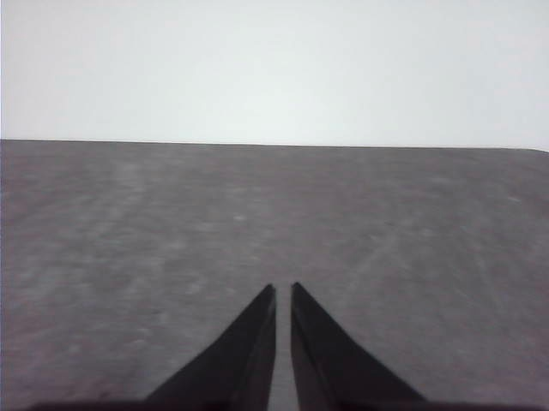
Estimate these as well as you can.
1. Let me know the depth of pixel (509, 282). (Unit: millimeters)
Around 389 mm.
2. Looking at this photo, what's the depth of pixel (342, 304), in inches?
Around 13.9 in.
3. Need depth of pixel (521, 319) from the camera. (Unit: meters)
0.343 m, roughly.
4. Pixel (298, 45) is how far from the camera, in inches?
Its depth is about 25.7 in.
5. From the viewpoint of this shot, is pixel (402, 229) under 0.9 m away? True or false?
True
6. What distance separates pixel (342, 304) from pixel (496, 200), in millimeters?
About 329 mm.
